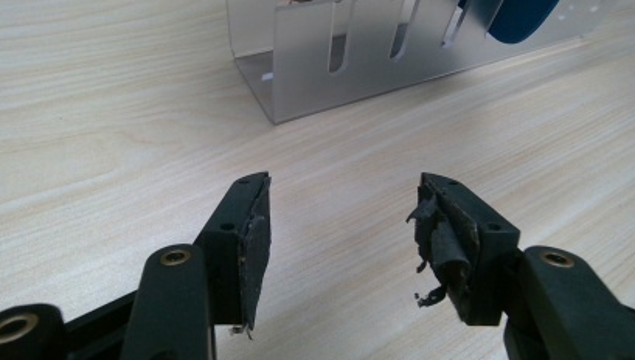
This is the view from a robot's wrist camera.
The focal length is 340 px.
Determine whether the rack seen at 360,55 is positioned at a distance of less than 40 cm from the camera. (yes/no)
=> Yes
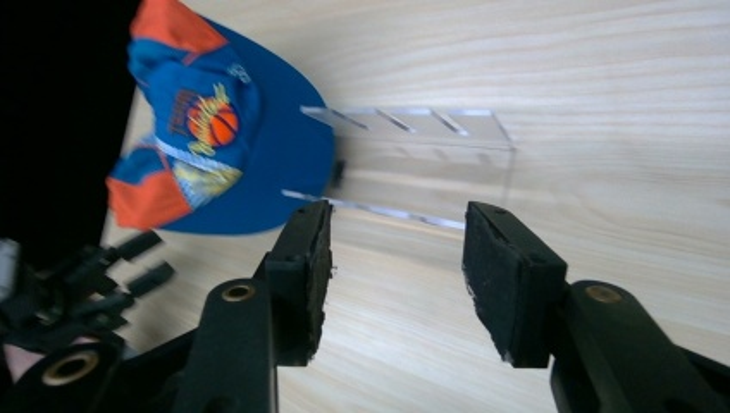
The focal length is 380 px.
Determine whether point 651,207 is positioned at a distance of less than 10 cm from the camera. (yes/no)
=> No
